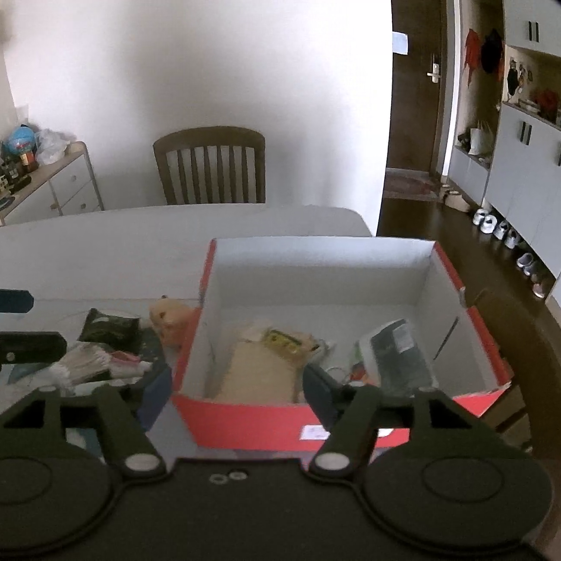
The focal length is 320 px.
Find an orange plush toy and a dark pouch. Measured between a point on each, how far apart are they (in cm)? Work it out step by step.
Orange plush toy: at (170, 322), depth ≈ 36.6 cm
Dark pouch: at (109, 327), depth ≈ 38.8 cm
Difference in the image plane ≈ 8.7 cm
Depth difference = 38.8 − 36.6 = 2.2 cm
Total distance = √(difference in the image plane² + depth difference²) = √(8.7² + 2.2²) = 9.0 cm
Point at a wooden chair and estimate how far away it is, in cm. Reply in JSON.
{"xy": [211, 168], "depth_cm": 126.7}
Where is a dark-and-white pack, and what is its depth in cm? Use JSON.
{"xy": [396, 350], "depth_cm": 29.2}
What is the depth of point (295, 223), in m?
0.595
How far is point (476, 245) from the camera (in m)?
1.766
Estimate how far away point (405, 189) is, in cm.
234.8
